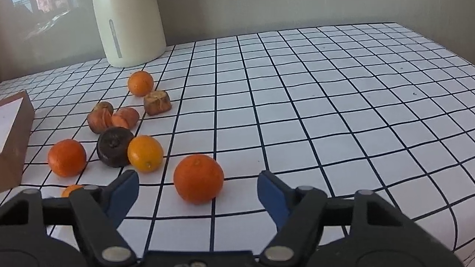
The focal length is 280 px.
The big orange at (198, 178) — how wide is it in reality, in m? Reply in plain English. Edge to edge, the big orange at (198, 178) spans 0.039 metres.
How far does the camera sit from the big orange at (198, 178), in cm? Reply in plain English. From the viewpoint of this photo, the big orange at (198, 178) is 20.1 centimetres away.
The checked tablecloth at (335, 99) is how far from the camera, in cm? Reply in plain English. The range from the camera to the checked tablecloth at (335, 99) is 30.6 centimetres.
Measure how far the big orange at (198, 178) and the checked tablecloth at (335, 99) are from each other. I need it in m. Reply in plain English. Measured point to point, the big orange at (198, 178) and the checked tablecloth at (335, 99) are 0.206 metres apart.
